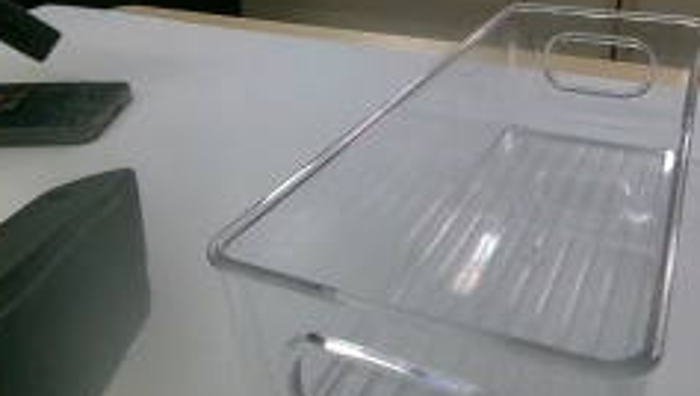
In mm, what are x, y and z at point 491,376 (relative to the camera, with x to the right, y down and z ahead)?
(28, 35, 127)

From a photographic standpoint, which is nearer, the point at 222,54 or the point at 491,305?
the point at 491,305

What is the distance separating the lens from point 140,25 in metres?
0.614

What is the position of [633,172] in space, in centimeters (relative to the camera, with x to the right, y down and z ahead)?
(14.4, -1.3, 31.5)

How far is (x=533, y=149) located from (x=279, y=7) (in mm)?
1638

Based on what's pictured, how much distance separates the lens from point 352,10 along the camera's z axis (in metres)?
1.744

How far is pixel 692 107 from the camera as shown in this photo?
198 millimetres

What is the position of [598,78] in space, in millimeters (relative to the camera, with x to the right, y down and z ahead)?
(175, -84, 434)

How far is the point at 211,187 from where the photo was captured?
33.1cm

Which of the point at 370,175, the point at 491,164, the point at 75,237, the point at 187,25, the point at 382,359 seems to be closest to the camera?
the point at 75,237

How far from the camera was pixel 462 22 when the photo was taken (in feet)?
5.267

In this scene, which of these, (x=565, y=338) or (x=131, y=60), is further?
(x=131, y=60)

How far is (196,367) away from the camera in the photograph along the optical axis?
0.224m

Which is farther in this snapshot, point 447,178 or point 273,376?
point 447,178

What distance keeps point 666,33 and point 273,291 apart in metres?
0.250

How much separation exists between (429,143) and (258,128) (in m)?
0.157

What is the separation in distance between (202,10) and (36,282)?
61.25 inches

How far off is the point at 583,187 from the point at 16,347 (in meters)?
0.283

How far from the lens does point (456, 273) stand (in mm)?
258

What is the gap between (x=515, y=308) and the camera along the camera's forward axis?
239mm

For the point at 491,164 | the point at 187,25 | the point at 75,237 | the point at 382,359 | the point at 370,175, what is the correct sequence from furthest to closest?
the point at 187,25, the point at 491,164, the point at 370,175, the point at 382,359, the point at 75,237

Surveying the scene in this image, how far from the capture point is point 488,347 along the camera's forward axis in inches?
4.84

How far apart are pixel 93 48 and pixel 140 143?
0.217 m
